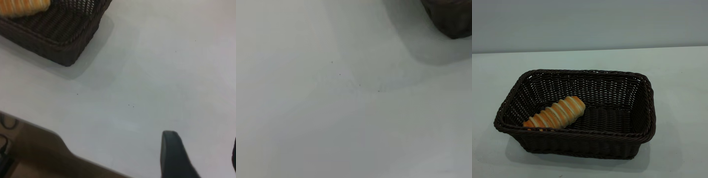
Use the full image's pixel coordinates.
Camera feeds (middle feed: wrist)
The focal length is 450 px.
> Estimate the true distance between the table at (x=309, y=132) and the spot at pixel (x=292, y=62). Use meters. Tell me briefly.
Just about 0.083 m.
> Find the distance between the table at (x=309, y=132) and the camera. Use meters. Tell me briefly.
Somewhere near 0.454 m.
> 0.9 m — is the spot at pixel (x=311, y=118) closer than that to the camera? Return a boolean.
true
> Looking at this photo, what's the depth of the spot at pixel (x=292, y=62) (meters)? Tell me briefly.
Close to 0.492 m.
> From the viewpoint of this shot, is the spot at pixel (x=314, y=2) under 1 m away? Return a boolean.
true
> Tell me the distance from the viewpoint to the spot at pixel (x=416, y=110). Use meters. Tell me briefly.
It's about 0.453 m away.
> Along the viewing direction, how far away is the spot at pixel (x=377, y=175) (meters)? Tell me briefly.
It's 0.427 m away.
